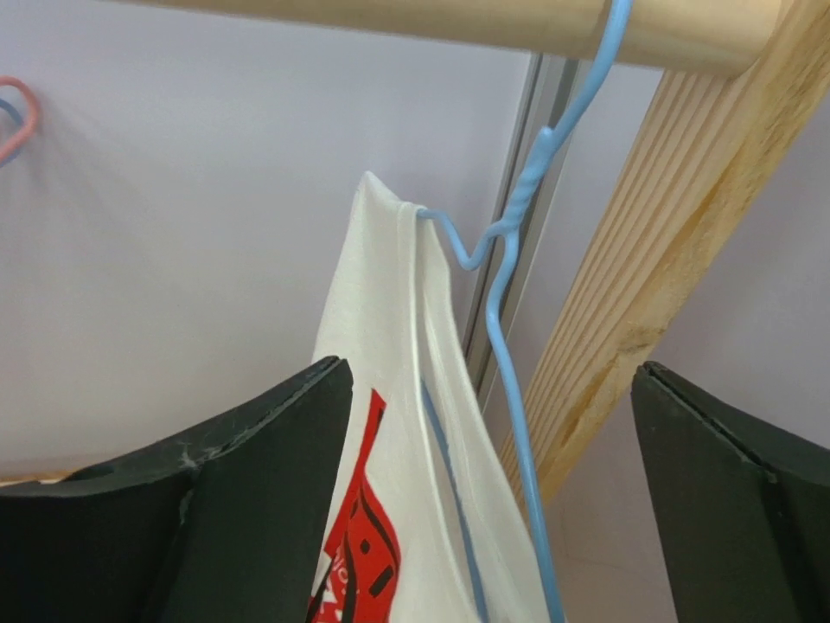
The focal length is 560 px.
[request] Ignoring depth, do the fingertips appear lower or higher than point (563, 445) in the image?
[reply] higher
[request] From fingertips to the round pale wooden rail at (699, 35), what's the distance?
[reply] 0.095 m
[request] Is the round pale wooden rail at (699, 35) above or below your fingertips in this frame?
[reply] above
